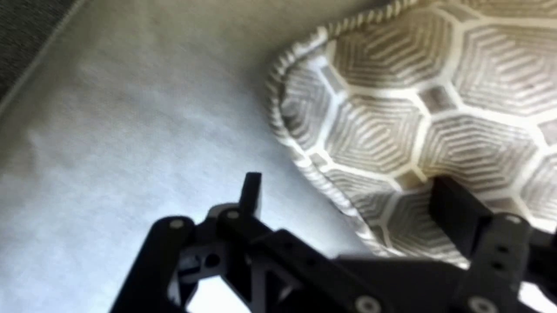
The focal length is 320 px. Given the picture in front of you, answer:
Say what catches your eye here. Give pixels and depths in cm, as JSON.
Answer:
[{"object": "patterned pillow", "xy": [391, 126], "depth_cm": 14.6}]

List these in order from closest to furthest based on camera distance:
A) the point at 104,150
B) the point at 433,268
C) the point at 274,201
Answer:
the point at 433,268, the point at 104,150, the point at 274,201

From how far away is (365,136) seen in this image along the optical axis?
0.15m

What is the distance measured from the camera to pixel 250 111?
0.618 feet

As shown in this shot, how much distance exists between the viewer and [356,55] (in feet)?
0.49

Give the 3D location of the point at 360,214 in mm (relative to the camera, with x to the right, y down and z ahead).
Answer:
(41, 29, 163)

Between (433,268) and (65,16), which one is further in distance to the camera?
(65,16)

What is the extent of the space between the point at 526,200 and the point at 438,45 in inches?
3.10

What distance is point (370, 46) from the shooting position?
0.15m

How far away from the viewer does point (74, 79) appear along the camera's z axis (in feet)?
0.50

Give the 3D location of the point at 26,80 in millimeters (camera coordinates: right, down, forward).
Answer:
(-121, -36, 152)

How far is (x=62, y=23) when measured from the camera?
15.1 cm

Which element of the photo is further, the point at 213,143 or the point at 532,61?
the point at 213,143

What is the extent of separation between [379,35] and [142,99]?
0.392 ft

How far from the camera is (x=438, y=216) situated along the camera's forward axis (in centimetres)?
15.1

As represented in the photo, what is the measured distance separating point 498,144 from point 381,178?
5.1cm

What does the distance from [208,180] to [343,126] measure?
0.09 meters

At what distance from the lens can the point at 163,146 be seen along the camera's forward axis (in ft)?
0.57
